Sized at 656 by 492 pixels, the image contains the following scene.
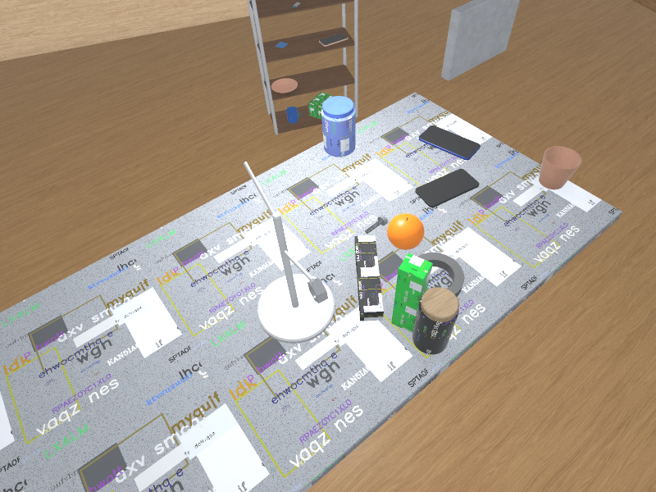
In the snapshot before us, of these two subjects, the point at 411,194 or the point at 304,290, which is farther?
the point at 411,194

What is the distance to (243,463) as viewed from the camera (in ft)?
2.325

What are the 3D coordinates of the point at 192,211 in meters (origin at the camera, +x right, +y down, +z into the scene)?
(-0.335, -0.084, 1.072)

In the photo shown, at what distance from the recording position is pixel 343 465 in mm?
1491

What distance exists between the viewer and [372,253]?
0.918m

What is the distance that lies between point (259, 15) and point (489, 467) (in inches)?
86.06

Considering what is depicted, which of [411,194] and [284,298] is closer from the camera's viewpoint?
[284,298]

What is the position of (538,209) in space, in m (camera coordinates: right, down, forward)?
(0.493, -0.086, 1.018)

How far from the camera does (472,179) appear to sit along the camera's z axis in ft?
3.540

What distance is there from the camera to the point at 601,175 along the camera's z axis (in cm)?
229.8

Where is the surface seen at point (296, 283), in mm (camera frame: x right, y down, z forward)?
(-66, 78, 907)

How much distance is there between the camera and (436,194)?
41.49 inches

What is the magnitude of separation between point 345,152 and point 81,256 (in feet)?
5.325

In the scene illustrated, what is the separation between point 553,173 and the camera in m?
1.014

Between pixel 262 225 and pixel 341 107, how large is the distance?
1.160 feet

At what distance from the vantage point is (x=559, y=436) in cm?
151.2

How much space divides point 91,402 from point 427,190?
840 millimetres

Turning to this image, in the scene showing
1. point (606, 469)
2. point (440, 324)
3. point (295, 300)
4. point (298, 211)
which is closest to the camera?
point (440, 324)

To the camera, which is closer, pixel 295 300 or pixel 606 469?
pixel 295 300

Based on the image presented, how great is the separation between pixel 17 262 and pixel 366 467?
1903mm

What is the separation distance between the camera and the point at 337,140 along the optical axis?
1122mm

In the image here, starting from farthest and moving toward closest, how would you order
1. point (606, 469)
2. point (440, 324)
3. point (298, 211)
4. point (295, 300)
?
point (606, 469)
point (298, 211)
point (295, 300)
point (440, 324)

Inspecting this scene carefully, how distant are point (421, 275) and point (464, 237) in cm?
32.7
